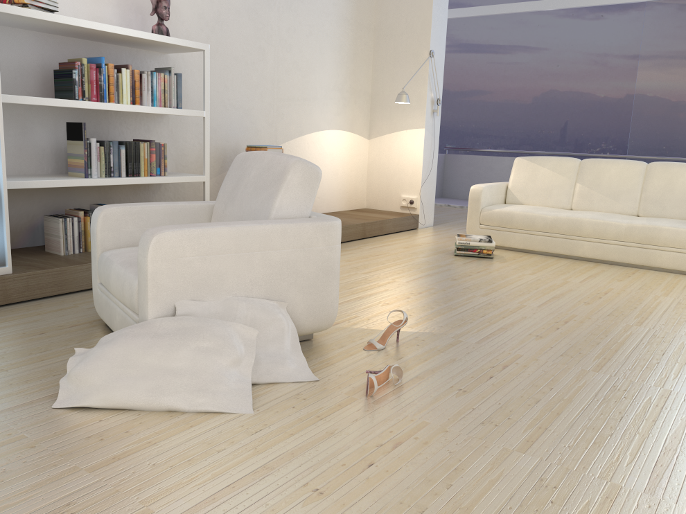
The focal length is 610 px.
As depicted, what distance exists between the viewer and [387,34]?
264 inches

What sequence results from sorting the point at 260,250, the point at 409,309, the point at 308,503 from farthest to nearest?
1. the point at 409,309
2. the point at 260,250
3. the point at 308,503

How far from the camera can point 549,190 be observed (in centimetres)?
588

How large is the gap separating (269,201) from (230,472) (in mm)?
1300

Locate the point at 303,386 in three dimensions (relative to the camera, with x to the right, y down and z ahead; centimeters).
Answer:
(-15, 49, 234)

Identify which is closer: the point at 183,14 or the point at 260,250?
the point at 260,250

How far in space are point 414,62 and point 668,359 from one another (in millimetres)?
4575

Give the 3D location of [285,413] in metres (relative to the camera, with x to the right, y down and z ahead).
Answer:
(-0.20, 0.53, 2.10)

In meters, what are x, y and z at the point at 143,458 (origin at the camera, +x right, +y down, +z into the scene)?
(-0.58, 0.58, 1.77)

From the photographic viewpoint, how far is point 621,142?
13260 millimetres

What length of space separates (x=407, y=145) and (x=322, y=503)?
5.51m

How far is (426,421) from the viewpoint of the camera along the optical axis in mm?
2086

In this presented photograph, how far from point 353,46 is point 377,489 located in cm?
563

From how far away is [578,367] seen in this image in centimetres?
267

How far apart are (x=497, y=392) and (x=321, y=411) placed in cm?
71

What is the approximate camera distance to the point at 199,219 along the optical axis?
3.16 metres

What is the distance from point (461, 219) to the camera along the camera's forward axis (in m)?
7.78

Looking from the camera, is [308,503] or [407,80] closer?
[308,503]

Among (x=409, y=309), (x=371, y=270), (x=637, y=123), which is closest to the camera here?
(x=409, y=309)

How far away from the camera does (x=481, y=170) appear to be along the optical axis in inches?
400

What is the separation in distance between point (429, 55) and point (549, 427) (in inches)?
201

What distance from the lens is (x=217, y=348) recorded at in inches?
86.8

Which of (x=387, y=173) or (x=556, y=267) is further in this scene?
(x=387, y=173)
